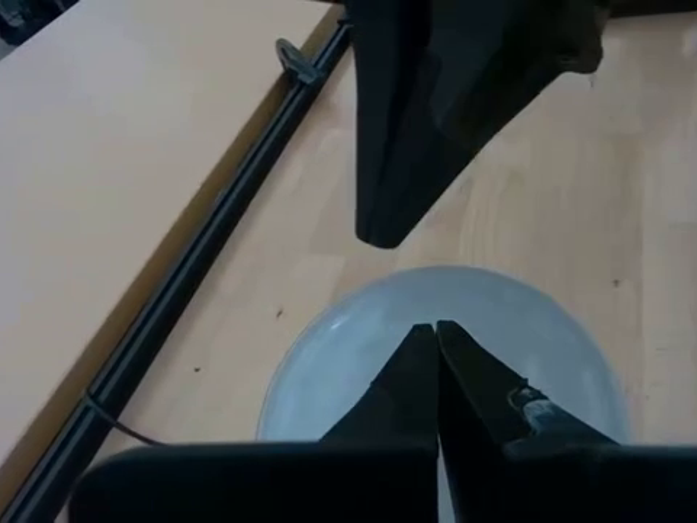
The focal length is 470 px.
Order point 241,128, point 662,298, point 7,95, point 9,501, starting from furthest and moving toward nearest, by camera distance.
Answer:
point 7,95, point 241,128, point 9,501, point 662,298

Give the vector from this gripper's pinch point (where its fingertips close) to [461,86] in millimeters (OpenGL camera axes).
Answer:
(8, 65, -10)

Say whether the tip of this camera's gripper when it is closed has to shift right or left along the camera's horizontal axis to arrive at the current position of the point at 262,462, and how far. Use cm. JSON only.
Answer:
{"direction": "left", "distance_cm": 2.7}

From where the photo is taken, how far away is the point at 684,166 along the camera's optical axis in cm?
29.1

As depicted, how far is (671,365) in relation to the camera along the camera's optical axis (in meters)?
0.23

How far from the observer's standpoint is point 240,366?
311 millimetres

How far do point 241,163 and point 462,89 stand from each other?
337 mm

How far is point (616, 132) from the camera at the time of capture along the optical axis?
324 millimetres

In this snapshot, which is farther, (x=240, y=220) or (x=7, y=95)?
(x=7, y=95)

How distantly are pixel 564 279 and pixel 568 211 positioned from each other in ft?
0.17

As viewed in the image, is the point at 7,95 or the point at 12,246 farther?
the point at 7,95

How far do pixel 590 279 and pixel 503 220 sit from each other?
0.07 meters

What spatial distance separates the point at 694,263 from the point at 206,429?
12.07 inches

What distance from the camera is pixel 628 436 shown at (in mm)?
214

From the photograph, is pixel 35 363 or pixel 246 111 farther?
pixel 246 111

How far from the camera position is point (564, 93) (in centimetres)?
36.1

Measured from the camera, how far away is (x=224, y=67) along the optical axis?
51.3 cm

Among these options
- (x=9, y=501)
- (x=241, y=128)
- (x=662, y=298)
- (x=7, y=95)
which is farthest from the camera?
(x=7, y=95)

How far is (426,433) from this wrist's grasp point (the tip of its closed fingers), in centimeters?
5.0

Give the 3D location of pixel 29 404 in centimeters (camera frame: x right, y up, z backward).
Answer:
(-21.3, -9.6, -33.3)

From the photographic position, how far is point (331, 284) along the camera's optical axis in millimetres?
324

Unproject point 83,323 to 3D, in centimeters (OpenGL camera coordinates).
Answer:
(-19.2, -4.5, -36.0)

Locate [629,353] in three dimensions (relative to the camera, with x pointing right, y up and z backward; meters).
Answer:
(0.152, -0.050, -0.239)

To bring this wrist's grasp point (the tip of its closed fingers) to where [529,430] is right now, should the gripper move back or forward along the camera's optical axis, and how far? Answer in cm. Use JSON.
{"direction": "back", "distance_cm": 4.9}

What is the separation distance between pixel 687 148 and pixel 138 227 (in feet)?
1.38

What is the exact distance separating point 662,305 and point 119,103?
1.817ft

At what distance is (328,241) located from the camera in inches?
13.67
